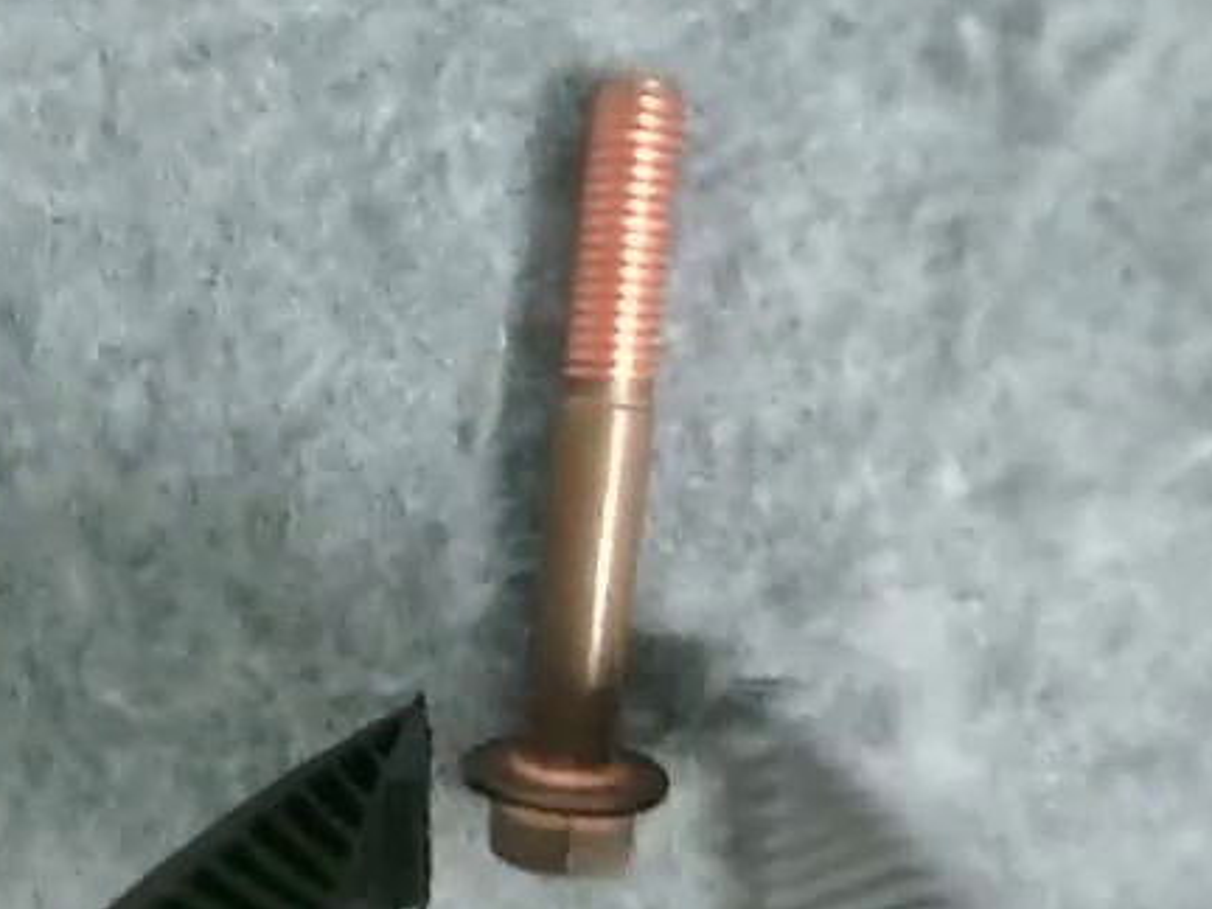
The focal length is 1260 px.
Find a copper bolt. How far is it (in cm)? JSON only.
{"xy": [593, 467], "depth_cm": 11.8}
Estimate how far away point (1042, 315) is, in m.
0.12
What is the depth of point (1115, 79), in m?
0.11
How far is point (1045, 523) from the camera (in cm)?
12.1
